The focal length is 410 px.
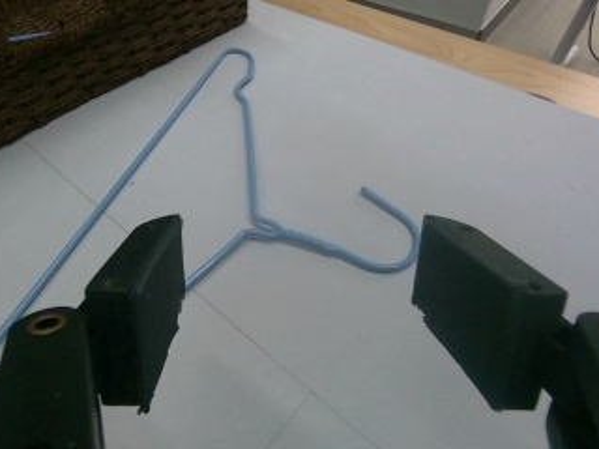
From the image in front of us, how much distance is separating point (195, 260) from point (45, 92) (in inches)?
7.56

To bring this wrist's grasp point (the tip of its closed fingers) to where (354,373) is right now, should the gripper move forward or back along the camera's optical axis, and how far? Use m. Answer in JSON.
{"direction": "forward", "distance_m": 0.085}

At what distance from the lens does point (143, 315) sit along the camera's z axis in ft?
0.226

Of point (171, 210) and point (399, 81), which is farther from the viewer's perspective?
point (399, 81)

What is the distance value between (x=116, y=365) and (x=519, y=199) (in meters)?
0.269

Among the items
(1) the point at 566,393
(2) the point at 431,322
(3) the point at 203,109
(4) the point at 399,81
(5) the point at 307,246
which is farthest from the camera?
(4) the point at 399,81

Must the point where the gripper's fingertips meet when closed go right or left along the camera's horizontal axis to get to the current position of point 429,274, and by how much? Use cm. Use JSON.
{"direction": "right", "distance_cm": 3.2}

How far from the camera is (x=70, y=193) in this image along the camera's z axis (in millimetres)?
263

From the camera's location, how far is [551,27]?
1.750 metres

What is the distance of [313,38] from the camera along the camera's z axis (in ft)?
1.300

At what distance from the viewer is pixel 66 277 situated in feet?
0.731

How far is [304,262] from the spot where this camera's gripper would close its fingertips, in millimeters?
124

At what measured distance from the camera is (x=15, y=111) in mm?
284

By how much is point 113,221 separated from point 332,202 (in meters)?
0.140

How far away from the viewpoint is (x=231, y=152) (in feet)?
0.958

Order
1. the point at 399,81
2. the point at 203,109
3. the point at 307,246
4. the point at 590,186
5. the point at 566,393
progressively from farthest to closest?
the point at 399,81 → the point at 203,109 → the point at 590,186 → the point at 307,246 → the point at 566,393

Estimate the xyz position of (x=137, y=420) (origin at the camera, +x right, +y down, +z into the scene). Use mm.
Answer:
(-74, 89, 179)

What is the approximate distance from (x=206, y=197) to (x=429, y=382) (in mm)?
167

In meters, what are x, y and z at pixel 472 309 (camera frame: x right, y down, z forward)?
(0.034, 0.017, 0.084)

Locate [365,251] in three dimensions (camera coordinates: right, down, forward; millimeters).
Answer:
(38, 16, 242)

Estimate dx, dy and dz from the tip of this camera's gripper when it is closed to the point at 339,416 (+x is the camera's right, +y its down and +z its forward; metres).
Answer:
(0.019, 0.080, 0.072)

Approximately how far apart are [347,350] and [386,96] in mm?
219

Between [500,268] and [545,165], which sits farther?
[545,165]

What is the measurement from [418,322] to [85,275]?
0.609ft

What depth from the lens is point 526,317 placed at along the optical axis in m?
0.072

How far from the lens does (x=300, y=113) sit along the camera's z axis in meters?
0.322

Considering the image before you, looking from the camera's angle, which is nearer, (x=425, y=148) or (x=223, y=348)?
(x=223, y=348)
